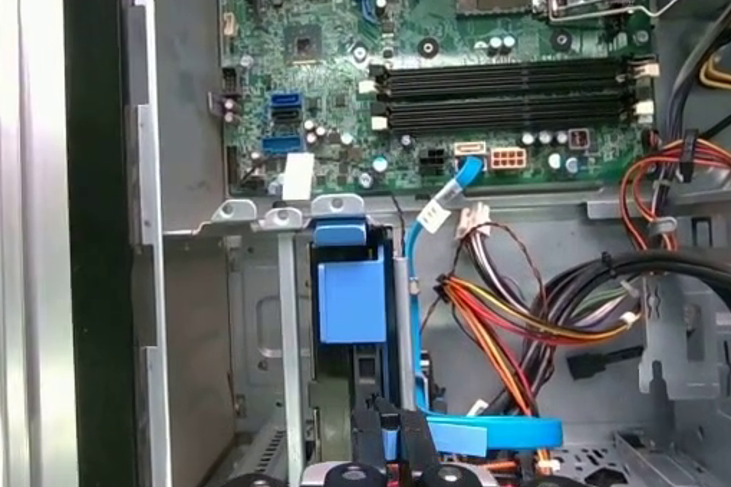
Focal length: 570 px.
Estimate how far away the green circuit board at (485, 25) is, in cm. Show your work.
Real size ≈ 24.2 cm
Edges: (222, 29), (648, 23)
Apparent size = √((648 − 222)² + (29 − 23)²) = 426 px
Distance from the camera = focal length × real size ÷ apparent size = 570 × 24.2 ÷ 426 = 32.4 cm
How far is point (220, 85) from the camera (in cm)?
32.9
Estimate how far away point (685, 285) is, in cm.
27.3
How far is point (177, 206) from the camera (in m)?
0.26
